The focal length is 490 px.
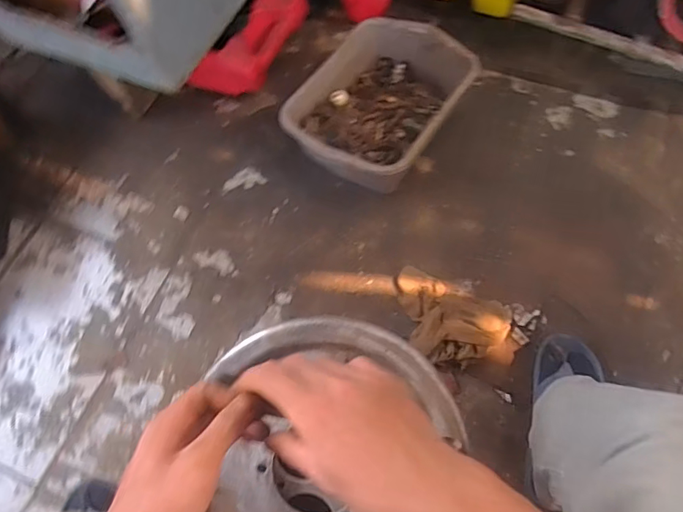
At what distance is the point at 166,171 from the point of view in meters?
1.014

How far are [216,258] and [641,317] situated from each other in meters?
0.741

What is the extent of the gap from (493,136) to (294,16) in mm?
491

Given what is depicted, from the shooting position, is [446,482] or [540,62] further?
[540,62]

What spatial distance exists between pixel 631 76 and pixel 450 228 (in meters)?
0.497

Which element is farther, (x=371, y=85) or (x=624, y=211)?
(x=371, y=85)

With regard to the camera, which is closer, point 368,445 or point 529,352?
point 368,445

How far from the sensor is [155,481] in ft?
0.931

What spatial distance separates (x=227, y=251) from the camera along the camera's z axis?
3.014ft

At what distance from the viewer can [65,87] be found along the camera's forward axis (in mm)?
1110

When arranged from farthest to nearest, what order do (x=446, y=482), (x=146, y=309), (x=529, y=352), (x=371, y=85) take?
1. (x=371, y=85)
2. (x=146, y=309)
3. (x=529, y=352)
4. (x=446, y=482)

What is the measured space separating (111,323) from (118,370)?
8.9 centimetres

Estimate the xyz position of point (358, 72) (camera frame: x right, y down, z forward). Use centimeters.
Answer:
(3.6, -37.3, 100.1)

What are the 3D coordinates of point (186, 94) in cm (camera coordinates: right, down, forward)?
(-33.5, -35.1, 108.5)

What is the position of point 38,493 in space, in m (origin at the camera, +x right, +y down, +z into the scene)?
(-0.463, 0.365, 0.762)

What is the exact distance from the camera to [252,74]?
1024mm

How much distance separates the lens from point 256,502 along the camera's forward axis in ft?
1.582

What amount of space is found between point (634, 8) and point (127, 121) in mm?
1019

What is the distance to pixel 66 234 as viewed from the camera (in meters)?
0.971

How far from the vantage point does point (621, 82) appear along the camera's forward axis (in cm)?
96.8

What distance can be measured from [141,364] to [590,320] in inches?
29.99

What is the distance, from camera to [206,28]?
85.8cm

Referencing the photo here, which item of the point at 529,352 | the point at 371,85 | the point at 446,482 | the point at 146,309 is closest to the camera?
the point at 446,482
